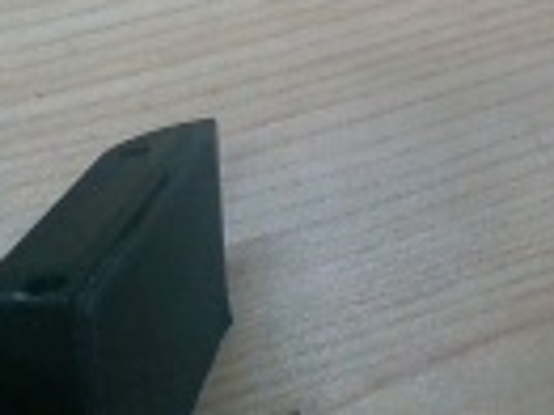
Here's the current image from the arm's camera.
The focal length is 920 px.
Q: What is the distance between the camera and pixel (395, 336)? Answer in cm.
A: About 11 centimeters.
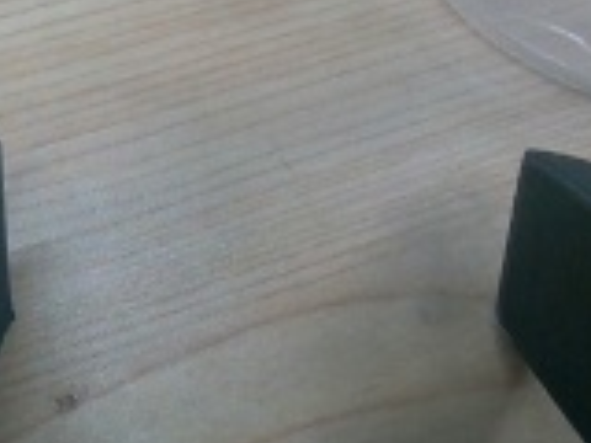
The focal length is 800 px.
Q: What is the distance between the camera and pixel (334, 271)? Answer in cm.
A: About 11 centimeters.
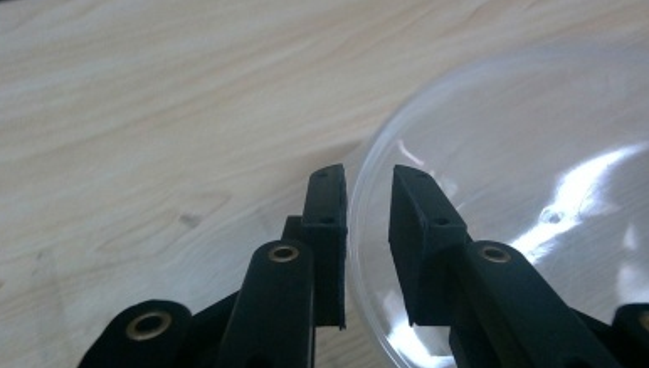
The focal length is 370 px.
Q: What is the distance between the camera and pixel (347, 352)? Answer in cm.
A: About 15 centimeters.
